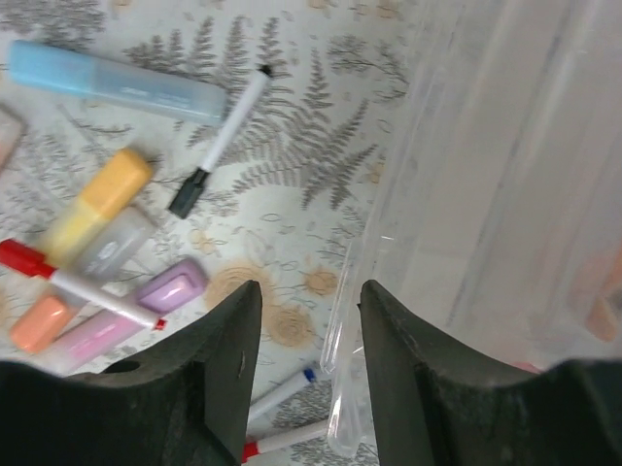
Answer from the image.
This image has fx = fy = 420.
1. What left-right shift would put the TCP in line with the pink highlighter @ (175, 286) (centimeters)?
left 8.4 centimeters
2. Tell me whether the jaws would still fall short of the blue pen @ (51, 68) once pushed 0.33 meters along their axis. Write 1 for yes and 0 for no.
0
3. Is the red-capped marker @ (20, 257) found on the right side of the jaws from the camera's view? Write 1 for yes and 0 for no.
0
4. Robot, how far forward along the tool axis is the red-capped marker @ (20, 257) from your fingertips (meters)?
0.063 meters
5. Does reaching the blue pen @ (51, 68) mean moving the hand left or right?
left
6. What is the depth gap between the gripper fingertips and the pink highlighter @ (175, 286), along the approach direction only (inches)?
2.4 inches
